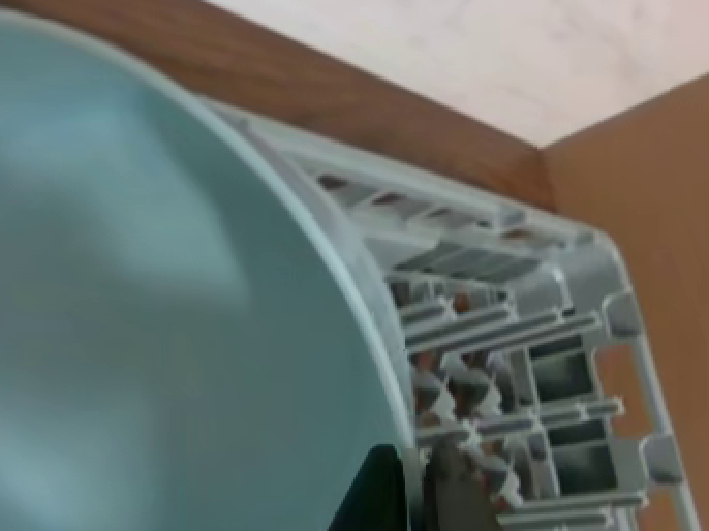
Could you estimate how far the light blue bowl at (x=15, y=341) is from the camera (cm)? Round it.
roughly 13 centimeters
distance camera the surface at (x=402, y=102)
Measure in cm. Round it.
roughly 51 centimeters
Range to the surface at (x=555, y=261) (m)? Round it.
roughly 0.46 meters
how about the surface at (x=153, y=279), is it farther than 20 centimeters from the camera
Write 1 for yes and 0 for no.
0
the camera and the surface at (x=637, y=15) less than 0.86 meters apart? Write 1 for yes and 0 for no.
1
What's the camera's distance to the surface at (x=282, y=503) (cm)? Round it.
roughly 13 centimeters
